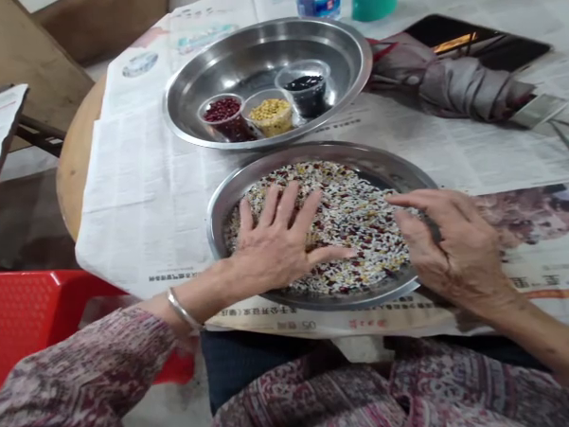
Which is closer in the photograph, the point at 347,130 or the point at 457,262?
the point at 457,262

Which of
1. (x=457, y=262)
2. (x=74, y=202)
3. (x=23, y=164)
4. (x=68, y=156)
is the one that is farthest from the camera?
(x=23, y=164)

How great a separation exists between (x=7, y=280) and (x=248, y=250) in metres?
0.592

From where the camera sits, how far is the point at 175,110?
1.383ft

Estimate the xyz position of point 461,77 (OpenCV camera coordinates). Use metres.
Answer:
(0.179, -0.192, 0.366)

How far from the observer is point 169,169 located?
45.0 centimetres

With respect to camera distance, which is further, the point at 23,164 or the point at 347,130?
the point at 23,164

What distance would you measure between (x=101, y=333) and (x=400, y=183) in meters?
0.350

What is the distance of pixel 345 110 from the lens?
0.432 m

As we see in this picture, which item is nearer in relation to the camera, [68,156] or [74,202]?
[74,202]

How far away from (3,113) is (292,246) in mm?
1083

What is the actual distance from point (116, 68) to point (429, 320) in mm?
795

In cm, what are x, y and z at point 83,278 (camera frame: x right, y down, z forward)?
(-38.9, 17.2, 52.4)

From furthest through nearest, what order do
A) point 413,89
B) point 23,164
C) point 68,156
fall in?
point 23,164, point 68,156, point 413,89

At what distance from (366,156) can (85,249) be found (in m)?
0.437

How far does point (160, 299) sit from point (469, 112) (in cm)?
41.5

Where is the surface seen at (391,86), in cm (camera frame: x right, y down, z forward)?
(12.6, -20.9, 40.9)

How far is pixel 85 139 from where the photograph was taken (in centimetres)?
52.7

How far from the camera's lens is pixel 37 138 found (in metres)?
1.022

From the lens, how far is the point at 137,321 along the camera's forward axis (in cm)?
23.6

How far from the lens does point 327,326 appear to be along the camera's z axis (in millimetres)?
340

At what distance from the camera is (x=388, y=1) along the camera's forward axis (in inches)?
18.18

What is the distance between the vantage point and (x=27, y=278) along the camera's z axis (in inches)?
20.60
